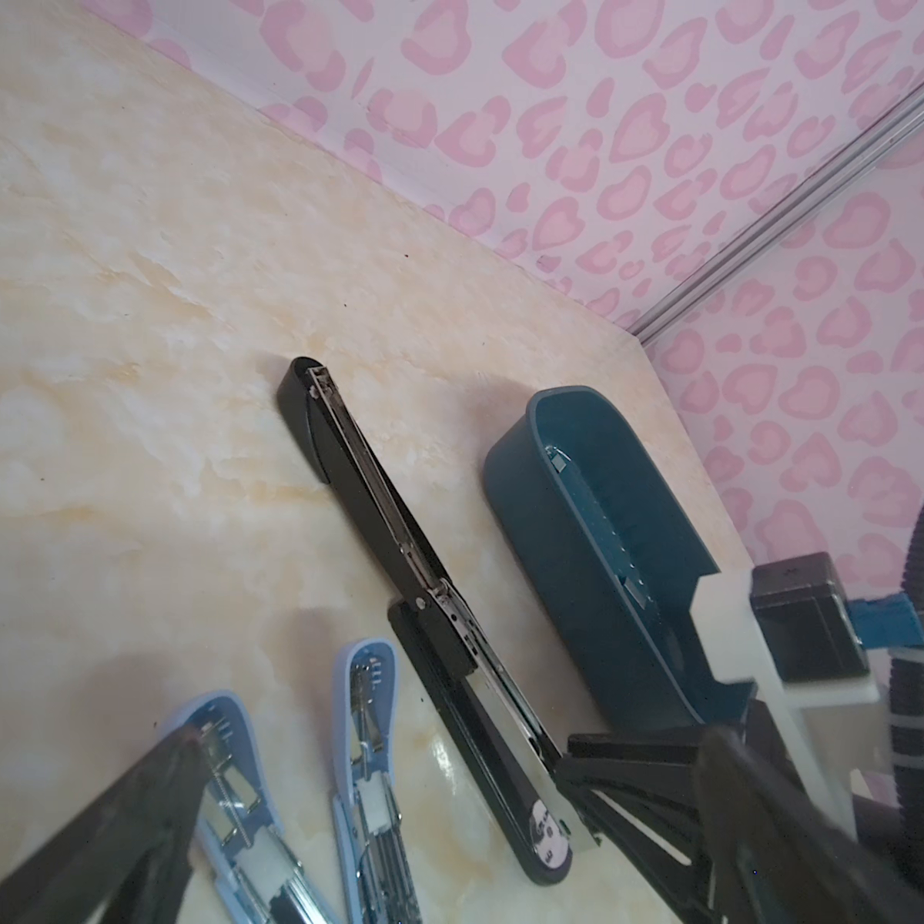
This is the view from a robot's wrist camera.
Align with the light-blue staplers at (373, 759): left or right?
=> left
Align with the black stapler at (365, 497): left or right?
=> left
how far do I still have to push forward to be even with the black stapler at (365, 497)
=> Roughly 0.178 meters.
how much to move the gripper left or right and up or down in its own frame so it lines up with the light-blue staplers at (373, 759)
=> Left by 0.028 meters, down by 0.114 meters.
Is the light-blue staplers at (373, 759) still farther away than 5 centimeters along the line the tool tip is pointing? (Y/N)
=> Y
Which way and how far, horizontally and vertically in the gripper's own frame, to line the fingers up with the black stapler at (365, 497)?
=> Left by 0.040 meters, down by 0.052 meters.
